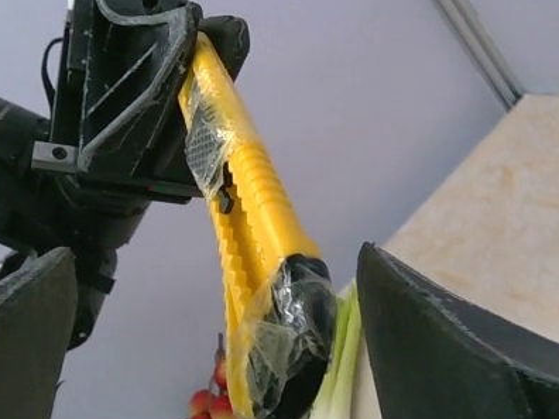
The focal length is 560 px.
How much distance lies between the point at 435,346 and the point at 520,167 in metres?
0.742

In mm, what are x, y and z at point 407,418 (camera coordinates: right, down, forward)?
(25, 41, 112)

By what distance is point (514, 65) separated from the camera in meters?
0.870

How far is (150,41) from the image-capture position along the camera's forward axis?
20.2 centimetres

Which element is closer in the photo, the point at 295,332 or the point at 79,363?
the point at 295,332

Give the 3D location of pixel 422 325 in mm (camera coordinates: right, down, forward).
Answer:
(25, 21, 102)

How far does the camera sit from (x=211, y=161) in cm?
13.2

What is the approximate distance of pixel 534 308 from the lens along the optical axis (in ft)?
1.969

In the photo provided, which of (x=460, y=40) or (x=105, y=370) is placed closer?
(x=105, y=370)

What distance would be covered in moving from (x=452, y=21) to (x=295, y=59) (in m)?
0.261

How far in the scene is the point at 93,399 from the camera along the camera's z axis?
0.790m

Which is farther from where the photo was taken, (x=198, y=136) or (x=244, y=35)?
(x=244, y=35)

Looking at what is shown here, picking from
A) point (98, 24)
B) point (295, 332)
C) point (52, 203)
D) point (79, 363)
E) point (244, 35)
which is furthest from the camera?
point (79, 363)

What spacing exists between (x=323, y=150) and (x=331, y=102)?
7.2 centimetres

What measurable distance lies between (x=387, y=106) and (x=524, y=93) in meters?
0.226

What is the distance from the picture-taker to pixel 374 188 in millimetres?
879

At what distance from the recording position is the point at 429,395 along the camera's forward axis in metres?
0.099

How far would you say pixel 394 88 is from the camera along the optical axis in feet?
2.802

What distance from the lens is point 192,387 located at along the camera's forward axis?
84.2cm

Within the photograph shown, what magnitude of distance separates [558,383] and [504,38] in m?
0.875

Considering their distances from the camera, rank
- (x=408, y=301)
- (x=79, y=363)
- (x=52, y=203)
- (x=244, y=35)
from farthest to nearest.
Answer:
(x=79, y=363)
(x=52, y=203)
(x=244, y=35)
(x=408, y=301)

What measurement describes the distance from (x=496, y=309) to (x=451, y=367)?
0.585 metres

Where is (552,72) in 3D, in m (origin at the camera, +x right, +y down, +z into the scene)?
(0.393, -0.199, 0.820)
